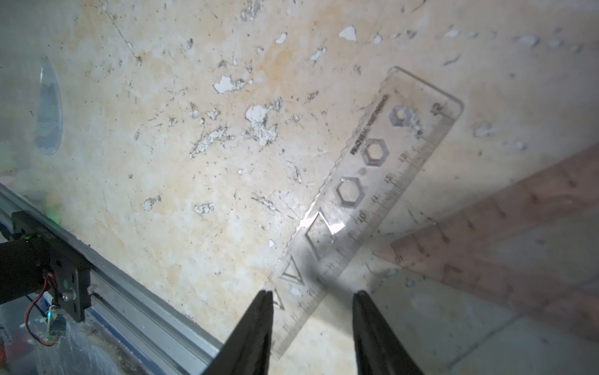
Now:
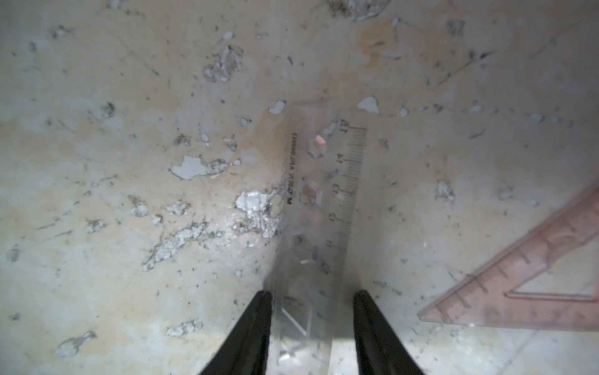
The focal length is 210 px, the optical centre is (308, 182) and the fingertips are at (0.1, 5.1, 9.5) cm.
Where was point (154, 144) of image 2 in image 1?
[208, 67]
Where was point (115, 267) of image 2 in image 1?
[177, 152]
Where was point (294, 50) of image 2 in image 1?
out of view
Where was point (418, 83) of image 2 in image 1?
[393, 10]
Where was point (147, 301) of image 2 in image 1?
[188, 181]
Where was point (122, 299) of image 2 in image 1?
[176, 177]
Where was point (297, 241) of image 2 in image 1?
[281, 152]
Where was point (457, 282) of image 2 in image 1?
[416, 224]
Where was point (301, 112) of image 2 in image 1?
[297, 41]
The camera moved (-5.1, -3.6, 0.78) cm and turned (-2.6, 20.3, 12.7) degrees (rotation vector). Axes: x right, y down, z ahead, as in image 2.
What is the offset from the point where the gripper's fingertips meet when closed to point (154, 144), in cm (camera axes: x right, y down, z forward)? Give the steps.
In image 1: (208, 67)
Lens distortion: small
With the camera's turn undone = (208, 67) rotated by (2.6, -20.3, -12.7) degrees = (50, 58)
Disparity in x = 50 - 154 = -104 px
Pixels from centre = 50 - 308 = -258 px
Depth = (focal length * move right - pixels from centre * move ahead) / disparity = (210 * (-5.1) - (-258) * 0.78) / (-104) = (-1071 - (-201.24)) / (-104) = -869.76 / (-104) = 8.4 cm
Right of the camera = (x - centre x) * depth / focal length = (154 - 308) * 8.4 / 210 = -6.2 cm
Down from the camera = (y - centre y) * depth / focal length = (144 - 182) * 8.4 / 210 = -1.5 cm
From the fingertips = (right, down, depth) - fingertips = (-6.2, -1.5, 8.4) - (0.1, 5.1, 9.5) = (-6.3, -6.6, -1.1) cm
Between the fingers? no
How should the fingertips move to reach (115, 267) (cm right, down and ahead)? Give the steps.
In image 1: (177, 152)
Lens distortion: small, but non-square pixels can throw off triangulation
Depth: about 9.7 cm
Right of the camera: about -9.0 cm
Down from the camera: about 3.7 cm
From the fingertips = (right, down, depth) - fingertips = (-9.0, 3.7, 9.7) - (0.1, 5.1, 9.5) = (-9.1, -1.4, 0.2) cm
Between the fingers? no
